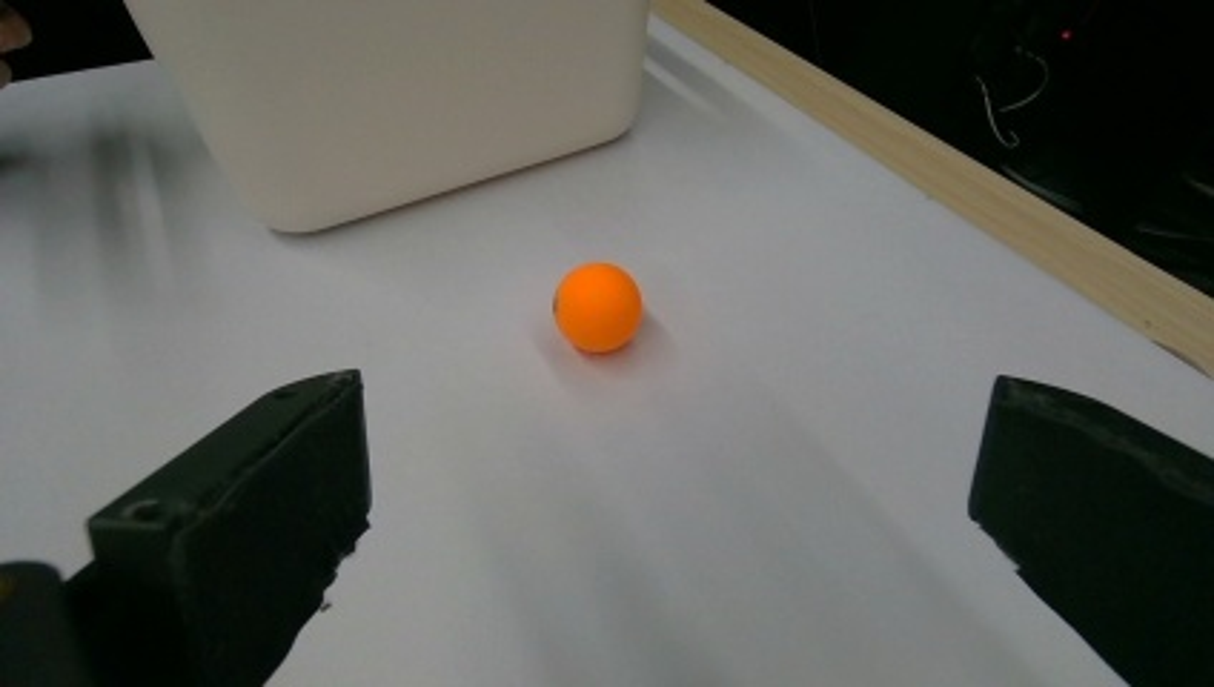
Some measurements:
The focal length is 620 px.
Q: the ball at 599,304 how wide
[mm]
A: That'd be about 39 millimeters.
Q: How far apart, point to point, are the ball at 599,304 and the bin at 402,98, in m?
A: 0.15 meters
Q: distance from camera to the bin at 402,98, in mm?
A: Around 306 millimeters.
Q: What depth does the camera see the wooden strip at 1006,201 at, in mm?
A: That's 392 millimeters.
